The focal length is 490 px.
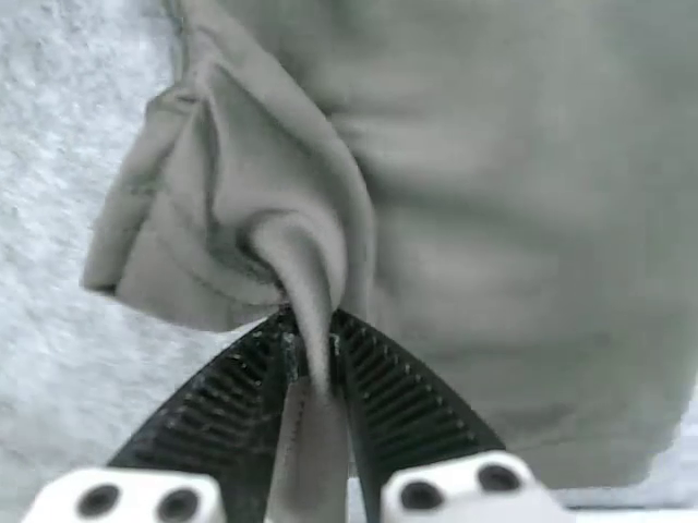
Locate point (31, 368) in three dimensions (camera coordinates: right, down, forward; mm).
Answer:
(-116, 43, 186)

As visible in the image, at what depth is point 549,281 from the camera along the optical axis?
0.15 meters

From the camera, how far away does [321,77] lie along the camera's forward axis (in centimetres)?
12.8

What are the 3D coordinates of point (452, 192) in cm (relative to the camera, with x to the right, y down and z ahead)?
(3.0, -1.7, 13.8)

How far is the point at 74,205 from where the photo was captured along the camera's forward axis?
154 millimetres

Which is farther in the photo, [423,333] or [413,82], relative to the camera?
[423,333]

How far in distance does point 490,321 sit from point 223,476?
0.330ft

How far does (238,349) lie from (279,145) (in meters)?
0.06

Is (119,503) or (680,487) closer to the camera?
(119,503)

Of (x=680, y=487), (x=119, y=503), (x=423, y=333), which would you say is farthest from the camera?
(x=680, y=487)

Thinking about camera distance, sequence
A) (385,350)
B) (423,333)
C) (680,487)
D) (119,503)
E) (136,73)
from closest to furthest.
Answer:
(119,503)
(385,350)
(136,73)
(423,333)
(680,487)

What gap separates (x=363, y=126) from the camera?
0.13 m

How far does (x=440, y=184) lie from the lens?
13.7 centimetres

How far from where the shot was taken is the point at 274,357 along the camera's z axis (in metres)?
0.11

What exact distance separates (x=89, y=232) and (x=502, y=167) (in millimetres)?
126

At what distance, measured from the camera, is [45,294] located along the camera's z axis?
0.17 metres

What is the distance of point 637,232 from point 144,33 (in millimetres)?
146

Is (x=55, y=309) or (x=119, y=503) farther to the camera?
(x=55, y=309)

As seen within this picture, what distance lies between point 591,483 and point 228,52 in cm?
18.8

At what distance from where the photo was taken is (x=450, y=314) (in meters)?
0.15

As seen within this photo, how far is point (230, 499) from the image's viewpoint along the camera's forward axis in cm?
7.9

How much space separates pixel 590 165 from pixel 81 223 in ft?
0.50

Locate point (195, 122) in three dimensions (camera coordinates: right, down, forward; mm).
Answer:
(-39, -35, 133)
